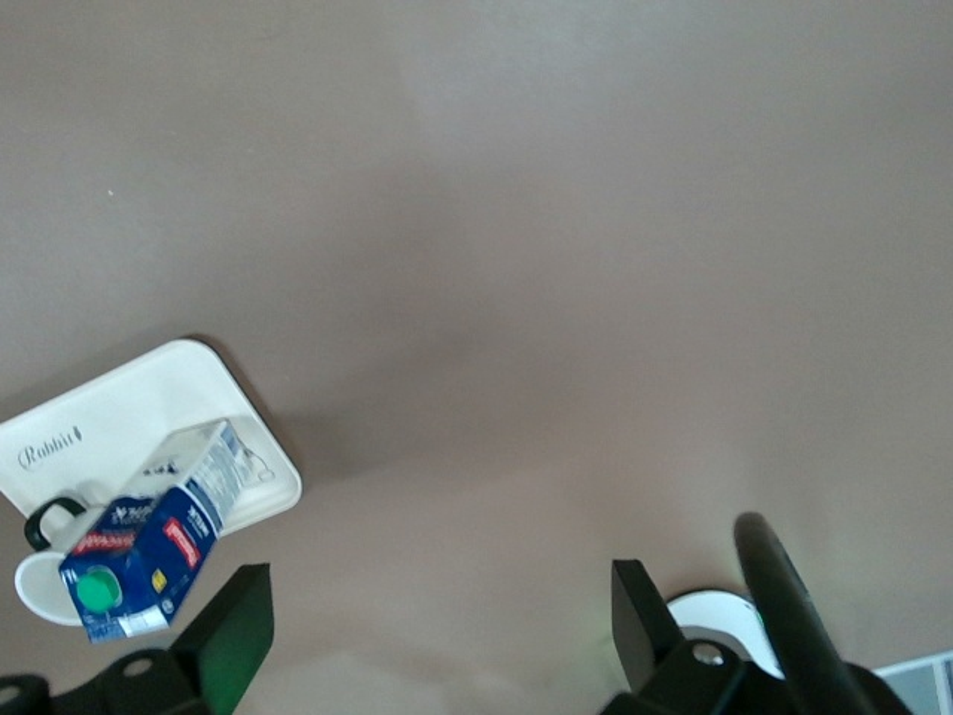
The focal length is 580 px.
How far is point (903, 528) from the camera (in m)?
0.685
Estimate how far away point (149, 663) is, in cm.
10.4
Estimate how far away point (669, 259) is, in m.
0.551
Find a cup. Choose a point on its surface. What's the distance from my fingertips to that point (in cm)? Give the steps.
Where the fingertips would meet: pixel (442, 569), depth ~ 16.4 cm
Cup: pixel (40, 589), depth ~ 59.4 cm
Forward = object depth - fingertip depth = 59.4 - 16.4 = 43.0 cm
Right of the fingertips ~ -44.6 cm
Down from the fingertips ~ 17.9 cm
Total distance = sqrt(forward**2 + right**2 + down**2) = sqrt(43.0**2 + (-44.6)**2 + 17.9**2) = 64.5 cm
